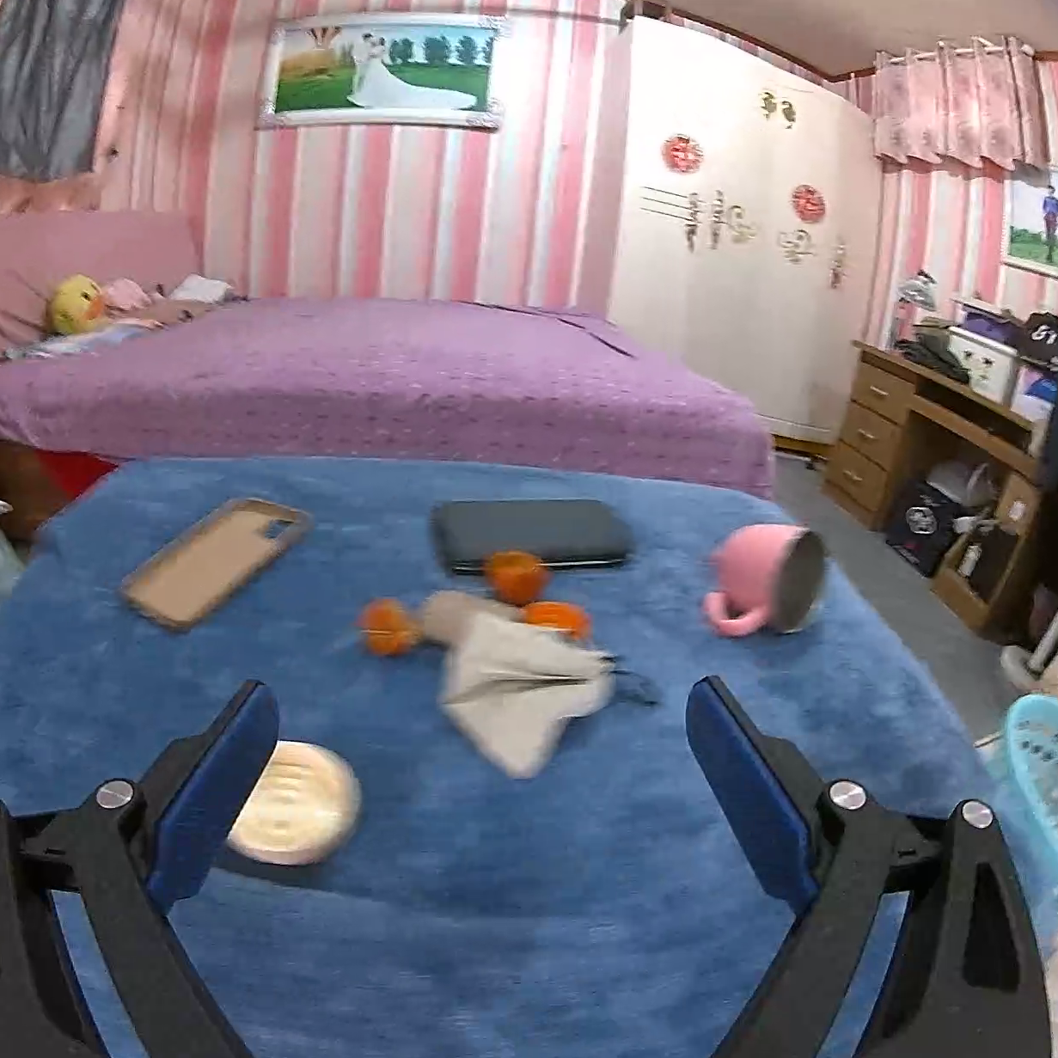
Checking the blue blanket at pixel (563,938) against the cream round lid, the one with less depth is the blue blanket.
Width-wise, the beige cloth mask at pixel (515,682) comes in at 69 millimeters.
From the viewpoint of this photo, the beige cloth mask at pixel (515,682) is 270 millimeters away.
